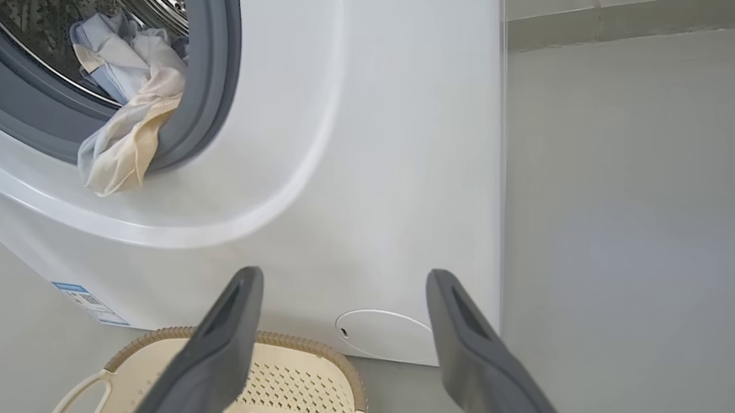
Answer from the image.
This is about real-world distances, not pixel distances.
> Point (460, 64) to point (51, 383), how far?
From point (460, 64) to point (51, 383) it is 691 mm.
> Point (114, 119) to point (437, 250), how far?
From point (114, 119) to point (437, 250) it is 267 mm.
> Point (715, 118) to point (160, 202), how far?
From point (715, 118) to point (160, 202) it is 750 mm.
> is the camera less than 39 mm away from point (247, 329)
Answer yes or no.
No
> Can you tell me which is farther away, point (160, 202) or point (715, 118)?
Ranking point (160, 202) and point (715, 118) by depth, the farther comes out as point (715, 118).
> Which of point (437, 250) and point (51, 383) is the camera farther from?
In this photo, of point (437, 250) and point (51, 383), the more distant one is point (51, 383).
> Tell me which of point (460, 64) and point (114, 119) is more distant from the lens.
Of the two, point (460, 64) and point (114, 119), the farther is point (114, 119).
